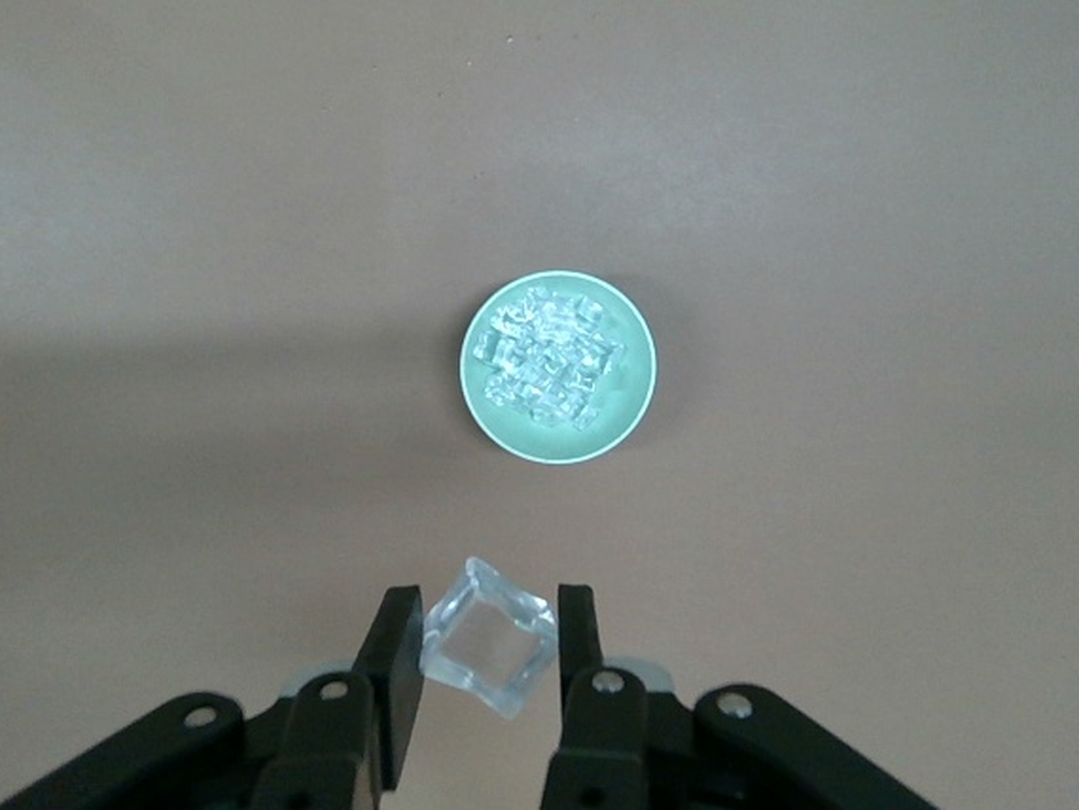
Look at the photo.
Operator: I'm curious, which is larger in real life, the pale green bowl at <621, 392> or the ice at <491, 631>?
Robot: pale green bowl
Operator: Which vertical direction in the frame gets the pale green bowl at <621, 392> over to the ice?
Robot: down
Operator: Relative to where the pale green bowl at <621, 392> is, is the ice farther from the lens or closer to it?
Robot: closer
